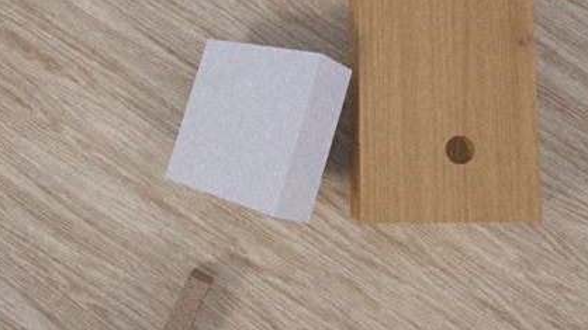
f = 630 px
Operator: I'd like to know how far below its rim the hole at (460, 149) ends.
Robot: 0.6 in
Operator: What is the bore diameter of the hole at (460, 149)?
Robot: 0.8 in
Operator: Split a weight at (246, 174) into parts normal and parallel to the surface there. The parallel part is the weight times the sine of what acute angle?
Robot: 38°
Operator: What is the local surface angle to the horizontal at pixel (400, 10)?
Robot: 0°
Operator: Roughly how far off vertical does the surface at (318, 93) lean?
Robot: 39°
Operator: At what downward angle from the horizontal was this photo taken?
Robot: 89°
